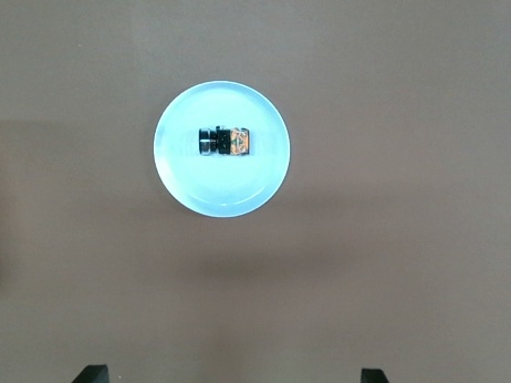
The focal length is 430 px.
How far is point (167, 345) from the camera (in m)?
0.679
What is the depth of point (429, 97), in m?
0.604
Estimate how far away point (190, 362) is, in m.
0.690
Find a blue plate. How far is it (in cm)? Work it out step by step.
Pixel: (216, 185)
Opposite edges: (154, 148), (289, 148)
Size in the image = 289 − 154 = 135 px
Physical size ≈ 18.4 cm
Depth = focal length × physical size / size in the image = 430 × 18.4 / 135 = 58.6 cm
